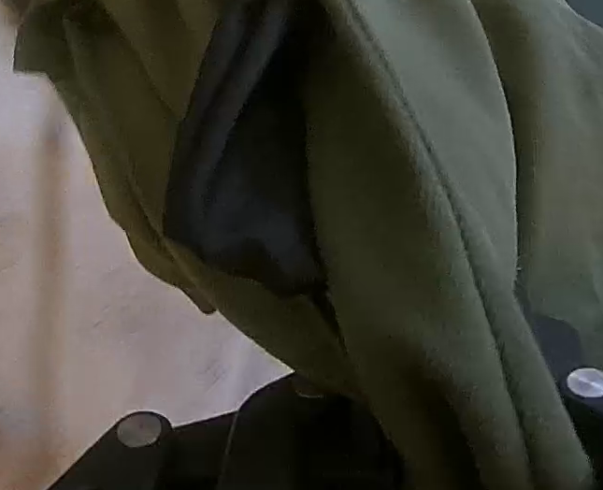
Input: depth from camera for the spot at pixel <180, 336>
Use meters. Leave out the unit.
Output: 0.375
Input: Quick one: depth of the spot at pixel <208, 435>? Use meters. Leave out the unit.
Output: 0.087
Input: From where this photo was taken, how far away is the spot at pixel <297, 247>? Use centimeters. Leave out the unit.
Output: 8.4
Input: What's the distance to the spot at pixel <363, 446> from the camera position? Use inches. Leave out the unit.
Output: 3.3
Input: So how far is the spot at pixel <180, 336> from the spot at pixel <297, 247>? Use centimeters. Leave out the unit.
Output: 30.9
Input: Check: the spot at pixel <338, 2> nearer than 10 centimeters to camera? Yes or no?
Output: Yes
